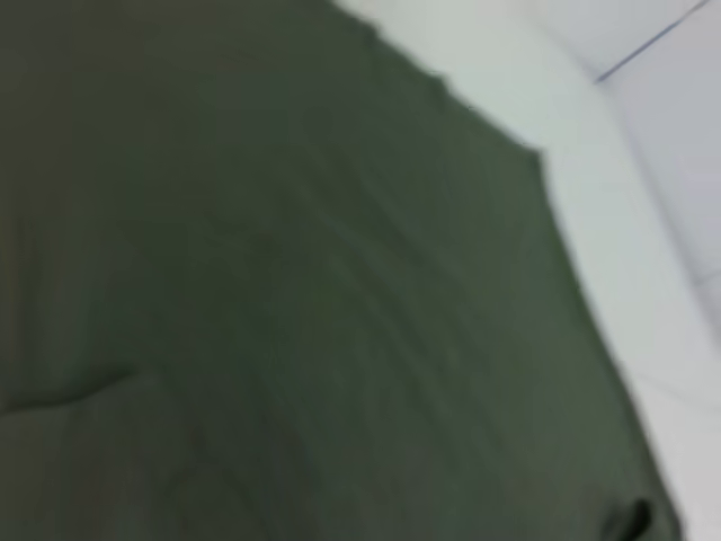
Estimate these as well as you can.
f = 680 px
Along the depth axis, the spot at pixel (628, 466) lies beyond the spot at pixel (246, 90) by 101 mm.
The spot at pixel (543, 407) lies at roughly 470 mm from the camera.
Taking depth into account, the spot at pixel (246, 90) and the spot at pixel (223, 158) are 68 mm apart.
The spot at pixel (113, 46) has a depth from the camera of 346 mm.
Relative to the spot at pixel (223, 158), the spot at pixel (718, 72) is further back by 619 mm.
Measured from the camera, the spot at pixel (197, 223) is 324 mm away.
